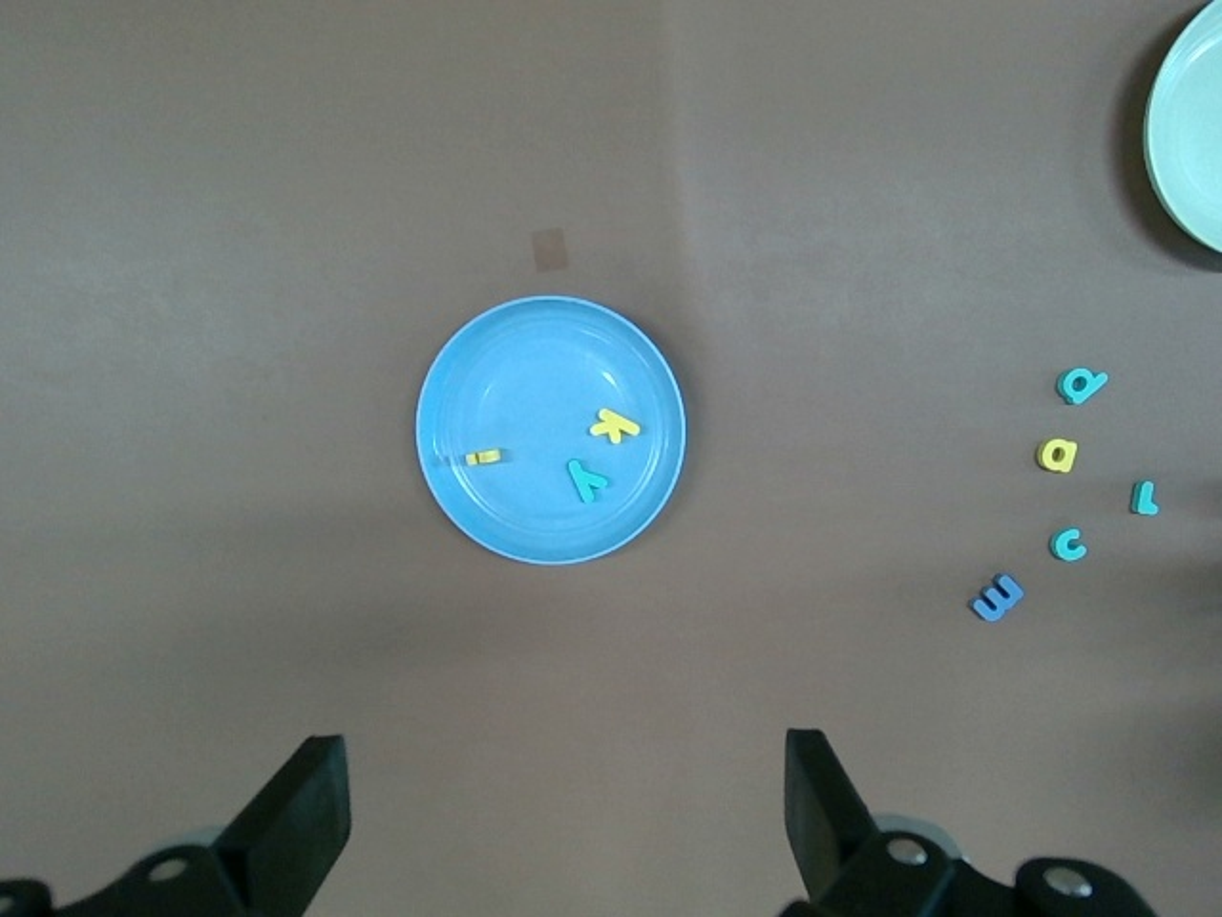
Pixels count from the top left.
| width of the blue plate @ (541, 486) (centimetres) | 19.6 |
